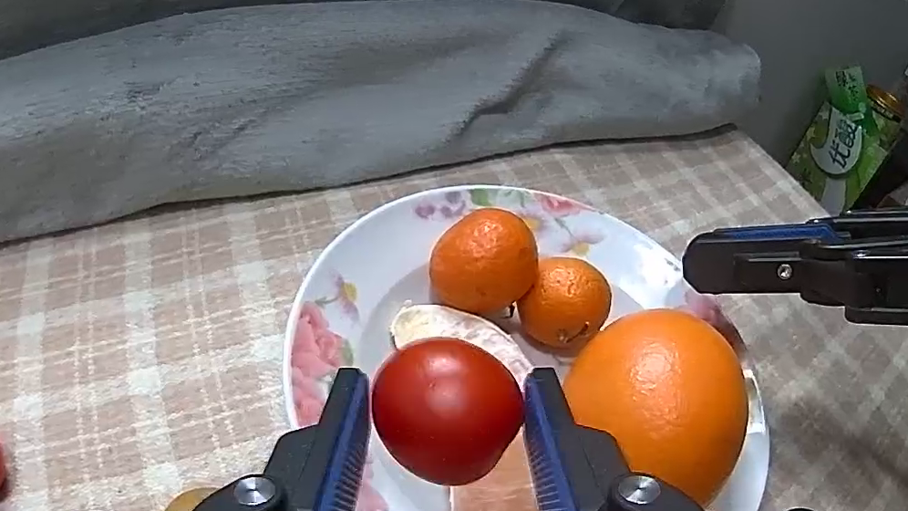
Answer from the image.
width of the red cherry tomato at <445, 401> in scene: 3.0 cm
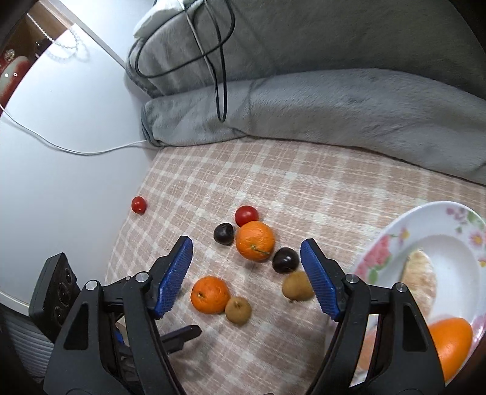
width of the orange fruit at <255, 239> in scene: 3.5 cm
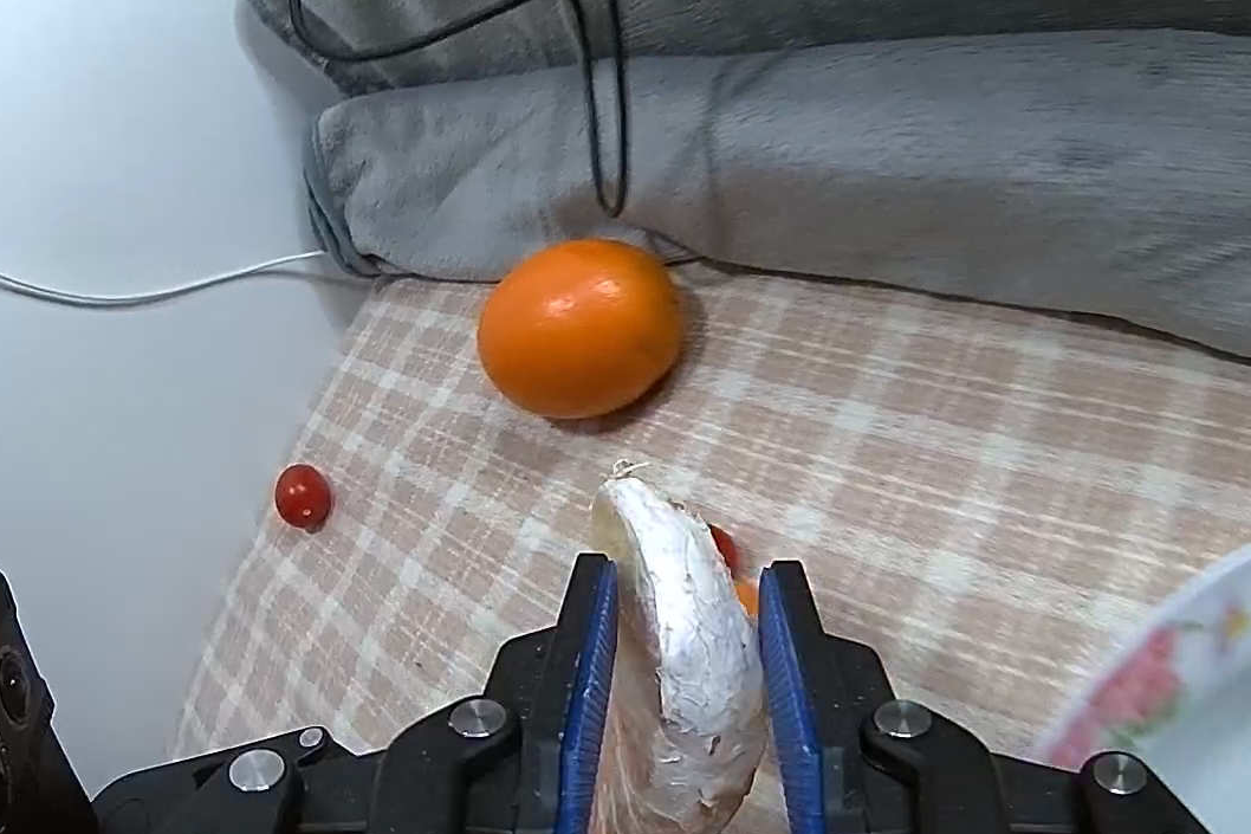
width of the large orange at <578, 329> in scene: 7.5 cm
